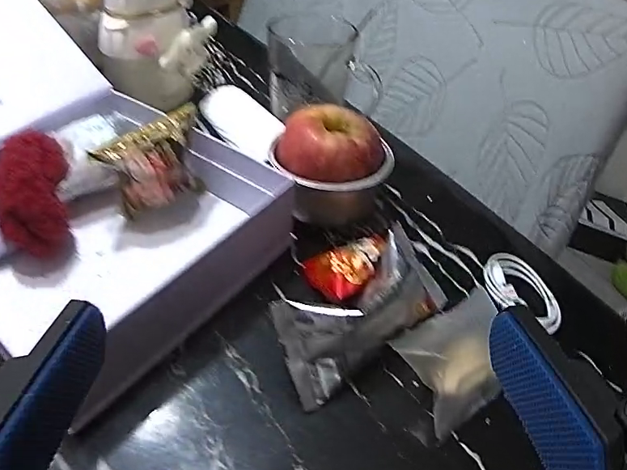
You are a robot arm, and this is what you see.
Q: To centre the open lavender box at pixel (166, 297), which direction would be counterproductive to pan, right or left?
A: right
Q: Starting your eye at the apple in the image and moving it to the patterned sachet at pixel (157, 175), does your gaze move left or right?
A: left
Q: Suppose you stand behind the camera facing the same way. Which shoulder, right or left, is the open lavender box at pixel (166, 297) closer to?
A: left
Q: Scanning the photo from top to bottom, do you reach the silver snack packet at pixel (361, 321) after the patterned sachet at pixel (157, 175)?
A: yes
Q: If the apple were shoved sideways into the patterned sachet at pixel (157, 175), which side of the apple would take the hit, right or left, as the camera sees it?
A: left
